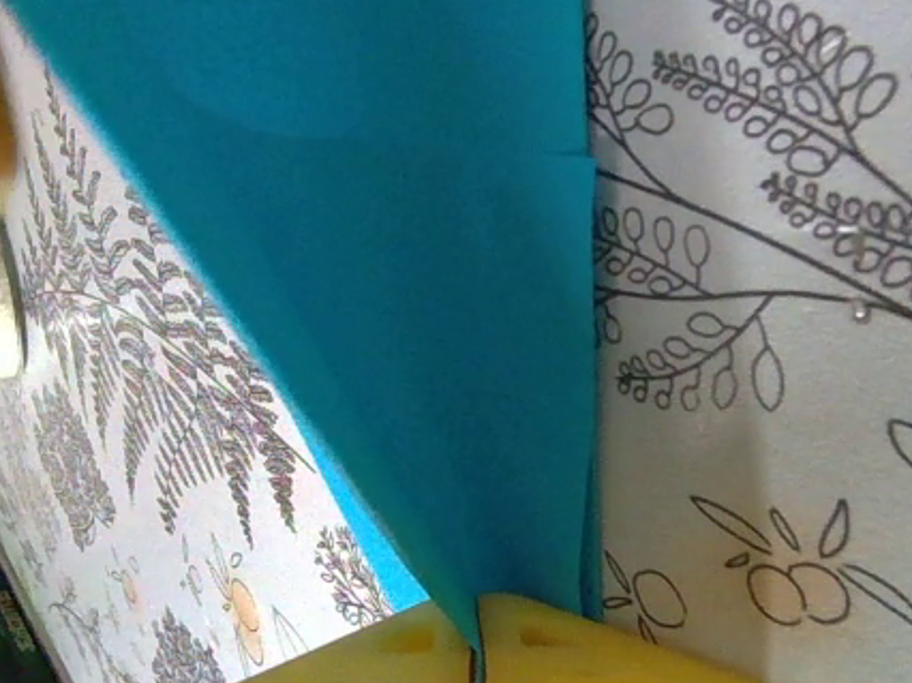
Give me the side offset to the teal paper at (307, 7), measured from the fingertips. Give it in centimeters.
1.3 cm to the left.
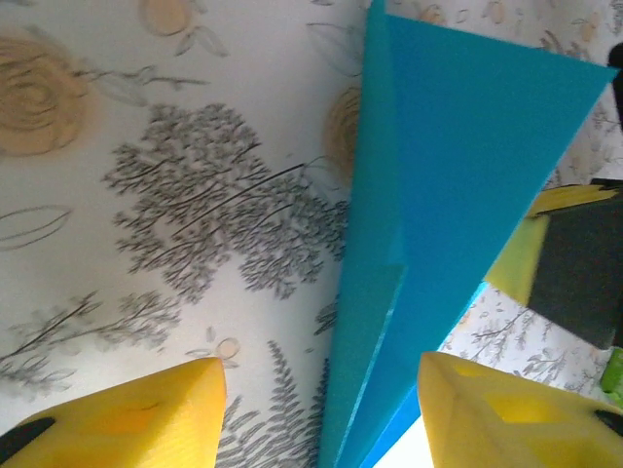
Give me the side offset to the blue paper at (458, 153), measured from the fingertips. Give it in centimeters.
3.5 cm to the right.
